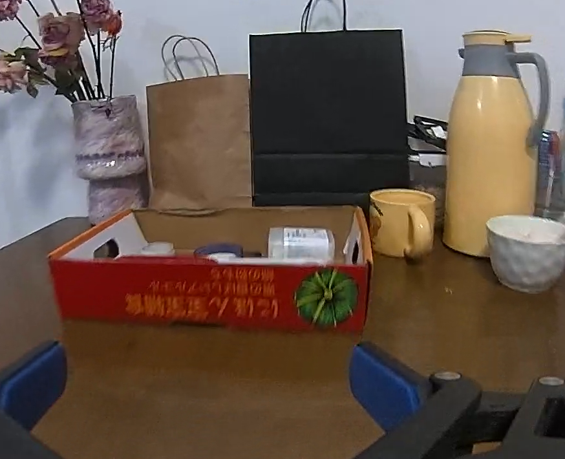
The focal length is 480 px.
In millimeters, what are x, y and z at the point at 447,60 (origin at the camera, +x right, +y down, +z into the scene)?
(304, -298, 792)

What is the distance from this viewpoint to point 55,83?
2.556 feet

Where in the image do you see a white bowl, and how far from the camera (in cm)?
(529, 253), 48.6 cm

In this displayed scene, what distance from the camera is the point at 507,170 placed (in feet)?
1.96

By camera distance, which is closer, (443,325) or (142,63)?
(443,325)

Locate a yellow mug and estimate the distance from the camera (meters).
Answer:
[403,224], 0.635 meters

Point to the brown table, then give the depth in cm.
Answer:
(209,388), 36.2 cm

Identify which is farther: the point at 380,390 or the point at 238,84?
the point at 238,84

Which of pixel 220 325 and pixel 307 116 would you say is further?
pixel 307 116

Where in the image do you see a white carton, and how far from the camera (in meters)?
[300,243], 0.594 meters

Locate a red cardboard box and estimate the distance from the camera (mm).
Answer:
[212,295], 446 mm

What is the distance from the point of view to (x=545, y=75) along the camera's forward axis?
0.54 meters

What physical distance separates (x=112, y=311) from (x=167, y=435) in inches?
7.72

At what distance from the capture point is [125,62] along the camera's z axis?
2.861 ft

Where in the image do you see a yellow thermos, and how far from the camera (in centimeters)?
[493, 149], 59.5 centimeters

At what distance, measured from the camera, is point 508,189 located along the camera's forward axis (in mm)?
603

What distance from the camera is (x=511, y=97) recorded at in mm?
582

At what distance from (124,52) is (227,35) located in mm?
212

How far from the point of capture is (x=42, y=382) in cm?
10.9

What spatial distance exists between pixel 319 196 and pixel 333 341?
37.8 centimetres

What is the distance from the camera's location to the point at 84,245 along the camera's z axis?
52.7cm

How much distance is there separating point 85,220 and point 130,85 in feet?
0.94

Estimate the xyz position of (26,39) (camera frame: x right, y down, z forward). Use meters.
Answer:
(-0.543, -0.419, 0.879)
